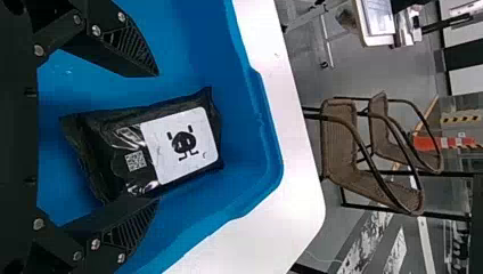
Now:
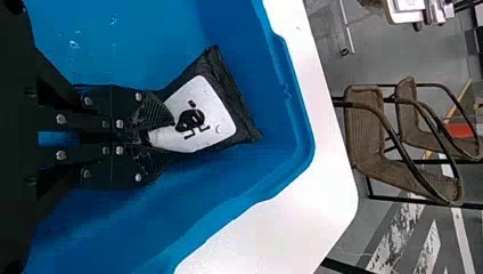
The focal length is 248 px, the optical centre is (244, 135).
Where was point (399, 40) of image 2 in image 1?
[375, 56]
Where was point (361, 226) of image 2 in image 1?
[334, 233]
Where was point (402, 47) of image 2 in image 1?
[378, 63]
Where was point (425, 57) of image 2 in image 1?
[398, 73]
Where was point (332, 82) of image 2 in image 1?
[311, 94]
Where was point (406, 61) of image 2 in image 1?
[380, 76]
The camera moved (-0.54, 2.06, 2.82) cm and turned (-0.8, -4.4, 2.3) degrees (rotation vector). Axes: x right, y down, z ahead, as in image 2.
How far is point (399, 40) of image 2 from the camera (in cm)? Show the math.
Same point in image 1: (375, 56)
Lens distortion: small
Corrected for the turn = (375, 56) rotated by (0.8, 4.4, -2.3) degrees = (398, 43)
Disparity in y = 43 - 40 = 3 px, too small to triangulate
Depth ≈ 267.4 cm
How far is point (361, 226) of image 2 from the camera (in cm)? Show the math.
Same point in image 1: (334, 233)
Lens distortion: small
Corrected for the turn = (334, 233) rotated by (0.8, 4.4, -2.3) degrees = (360, 228)
Disparity in y = 228 - 226 = 2 px, too small to triangulate
Depth ≈ 184.2 cm
